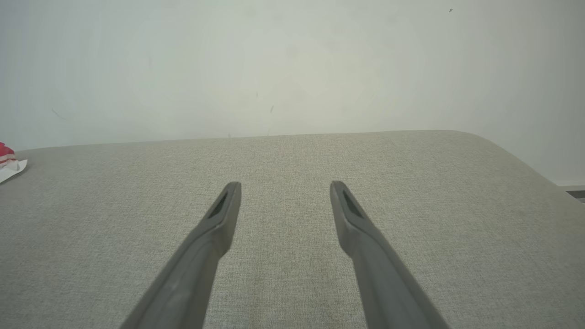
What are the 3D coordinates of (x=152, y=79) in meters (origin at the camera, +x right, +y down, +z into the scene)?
(-0.325, -0.195, 0.518)

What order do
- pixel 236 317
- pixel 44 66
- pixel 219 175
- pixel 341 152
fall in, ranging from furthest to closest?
pixel 44 66 → pixel 341 152 → pixel 219 175 → pixel 236 317

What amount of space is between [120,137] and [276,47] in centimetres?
48.6

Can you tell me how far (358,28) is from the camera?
0.460m

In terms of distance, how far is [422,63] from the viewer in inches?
19.51

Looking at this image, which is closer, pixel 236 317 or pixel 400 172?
pixel 236 317

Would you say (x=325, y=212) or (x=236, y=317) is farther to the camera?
(x=325, y=212)

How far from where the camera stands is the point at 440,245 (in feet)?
0.686

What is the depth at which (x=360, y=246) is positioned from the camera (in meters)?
0.073

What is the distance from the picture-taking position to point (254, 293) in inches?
7.00

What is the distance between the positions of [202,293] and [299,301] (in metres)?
0.130

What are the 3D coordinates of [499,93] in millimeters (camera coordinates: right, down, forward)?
(504, -167, 529)

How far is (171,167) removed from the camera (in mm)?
327

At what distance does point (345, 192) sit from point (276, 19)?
471 millimetres

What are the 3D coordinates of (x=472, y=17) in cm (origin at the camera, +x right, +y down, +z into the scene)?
(37.0, -29.9, 44.3)

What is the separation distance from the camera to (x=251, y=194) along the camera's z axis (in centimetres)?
26.8

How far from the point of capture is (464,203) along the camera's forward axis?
0.834 feet

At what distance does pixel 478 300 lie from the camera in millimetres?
170

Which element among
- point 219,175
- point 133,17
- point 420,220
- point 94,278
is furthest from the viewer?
point 133,17

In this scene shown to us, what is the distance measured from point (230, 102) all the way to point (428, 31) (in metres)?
0.462

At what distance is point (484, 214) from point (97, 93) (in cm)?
78.4

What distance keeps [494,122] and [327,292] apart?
669mm

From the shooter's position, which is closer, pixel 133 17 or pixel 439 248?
pixel 439 248
